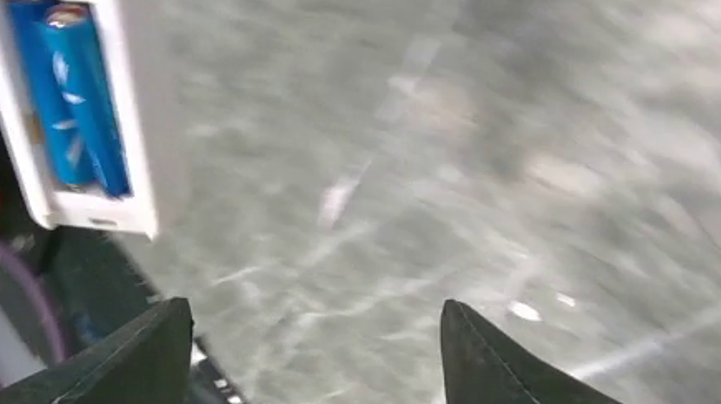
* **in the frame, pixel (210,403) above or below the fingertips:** below
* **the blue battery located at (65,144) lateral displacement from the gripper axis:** left: 2.2 in
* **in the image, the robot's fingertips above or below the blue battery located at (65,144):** below
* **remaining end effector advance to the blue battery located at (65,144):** 1.1 in
